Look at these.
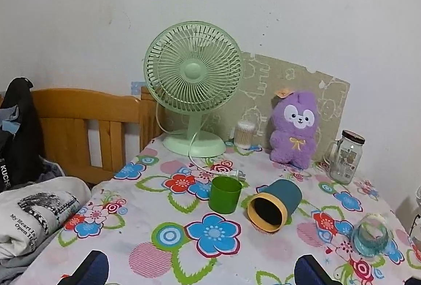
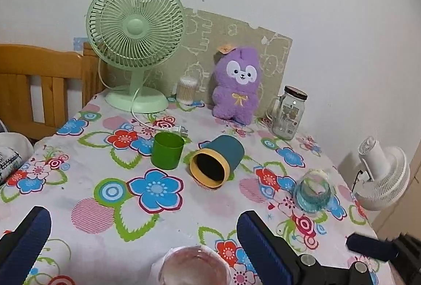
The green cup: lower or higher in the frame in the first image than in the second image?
Lower.
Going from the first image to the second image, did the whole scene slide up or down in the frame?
Up.
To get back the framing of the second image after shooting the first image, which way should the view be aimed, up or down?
Down.
